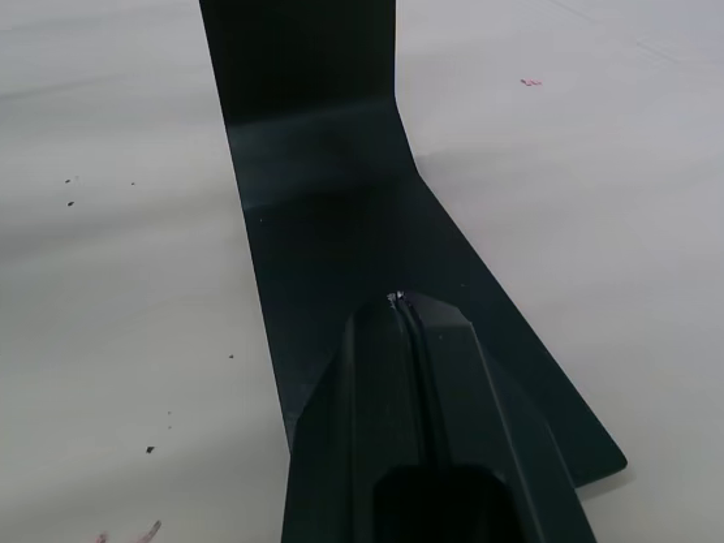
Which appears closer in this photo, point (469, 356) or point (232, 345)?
point (469, 356)

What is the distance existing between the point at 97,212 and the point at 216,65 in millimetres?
51

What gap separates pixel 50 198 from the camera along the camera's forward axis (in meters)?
0.14

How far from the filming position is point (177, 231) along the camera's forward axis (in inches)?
5.06

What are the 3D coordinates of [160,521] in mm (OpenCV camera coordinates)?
(-32, 40, 82)

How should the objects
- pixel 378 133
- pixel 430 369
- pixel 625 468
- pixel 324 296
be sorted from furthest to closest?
1. pixel 378 133
2. pixel 324 296
3. pixel 625 468
4. pixel 430 369

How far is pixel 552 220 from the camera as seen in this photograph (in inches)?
5.18

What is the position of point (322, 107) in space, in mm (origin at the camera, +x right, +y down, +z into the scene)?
(-12, -47, 147)

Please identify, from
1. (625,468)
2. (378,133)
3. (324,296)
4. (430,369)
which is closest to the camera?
(430,369)

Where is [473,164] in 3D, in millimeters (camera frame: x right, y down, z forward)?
(31, -30, 146)

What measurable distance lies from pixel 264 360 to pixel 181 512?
0.101ft

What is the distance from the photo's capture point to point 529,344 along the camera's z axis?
0.338 ft

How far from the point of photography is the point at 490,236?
12.8cm

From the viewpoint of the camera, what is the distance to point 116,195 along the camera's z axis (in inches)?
5.47

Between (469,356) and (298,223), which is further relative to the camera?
(298,223)

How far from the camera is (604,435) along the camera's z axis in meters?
0.09

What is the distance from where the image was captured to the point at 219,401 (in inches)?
3.79

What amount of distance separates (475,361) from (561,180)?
0.09 meters

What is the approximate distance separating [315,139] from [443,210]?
4.1cm

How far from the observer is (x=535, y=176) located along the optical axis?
0.472 ft
